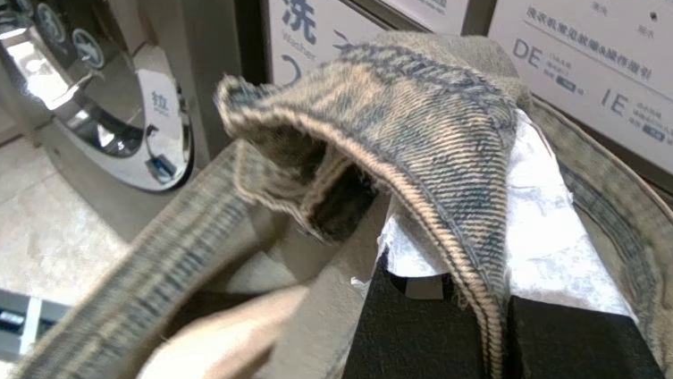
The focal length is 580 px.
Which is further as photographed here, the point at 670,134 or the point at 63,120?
the point at 63,120

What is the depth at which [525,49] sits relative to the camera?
278 mm

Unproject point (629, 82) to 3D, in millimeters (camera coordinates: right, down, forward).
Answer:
(134, -48, 247)

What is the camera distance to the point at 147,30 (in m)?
0.618

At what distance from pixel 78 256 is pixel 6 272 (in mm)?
121

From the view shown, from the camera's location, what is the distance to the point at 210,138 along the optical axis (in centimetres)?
67.3

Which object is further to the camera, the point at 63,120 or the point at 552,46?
the point at 63,120

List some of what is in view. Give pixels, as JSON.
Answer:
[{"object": "faded blue denim garment", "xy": [418, 113]}]

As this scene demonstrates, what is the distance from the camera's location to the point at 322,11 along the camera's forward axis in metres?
0.382

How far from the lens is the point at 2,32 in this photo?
36.47 inches

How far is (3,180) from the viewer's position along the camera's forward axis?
4.415ft

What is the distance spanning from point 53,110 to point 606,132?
2.884 feet

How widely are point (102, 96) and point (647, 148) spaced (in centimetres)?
74.2

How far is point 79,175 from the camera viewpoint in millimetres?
1165

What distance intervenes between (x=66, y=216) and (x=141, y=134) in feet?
1.817

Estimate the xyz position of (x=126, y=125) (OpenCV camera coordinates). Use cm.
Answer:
(-28.3, -9.0, 83.8)

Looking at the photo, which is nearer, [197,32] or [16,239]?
[197,32]

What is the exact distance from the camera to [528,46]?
0.275 metres
